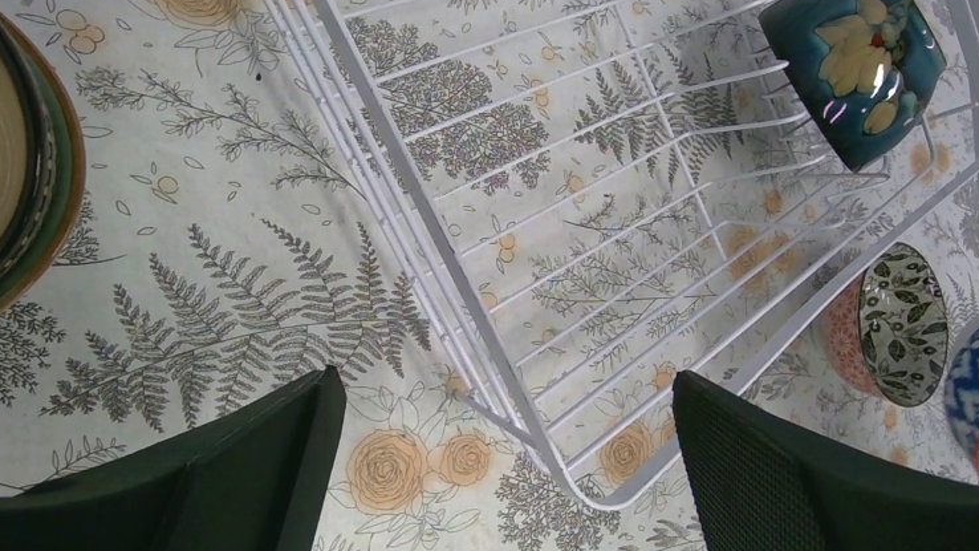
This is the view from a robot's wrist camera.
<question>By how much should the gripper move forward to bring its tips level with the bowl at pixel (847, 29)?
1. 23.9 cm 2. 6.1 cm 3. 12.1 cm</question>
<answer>1. 23.9 cm</answer>
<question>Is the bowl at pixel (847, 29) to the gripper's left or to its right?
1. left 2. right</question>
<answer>2. right</answer>
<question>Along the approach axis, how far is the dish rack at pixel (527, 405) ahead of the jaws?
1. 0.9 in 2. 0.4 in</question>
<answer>2. 0.4 in</answer>
